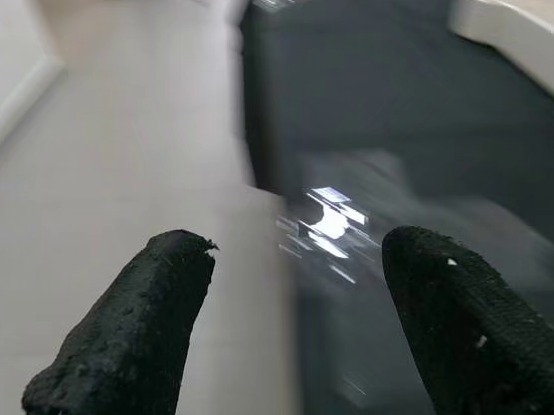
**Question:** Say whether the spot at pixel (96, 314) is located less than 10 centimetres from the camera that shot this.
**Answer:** yep

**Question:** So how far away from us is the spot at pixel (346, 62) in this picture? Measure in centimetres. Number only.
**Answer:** 35.6

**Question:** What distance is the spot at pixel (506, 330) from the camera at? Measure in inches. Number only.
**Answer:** 2.4

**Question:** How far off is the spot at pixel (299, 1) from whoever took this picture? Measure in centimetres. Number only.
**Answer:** 48.0

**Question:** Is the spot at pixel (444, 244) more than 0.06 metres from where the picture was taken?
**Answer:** yep

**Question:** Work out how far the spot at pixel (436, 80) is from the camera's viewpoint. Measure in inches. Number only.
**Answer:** 12.9

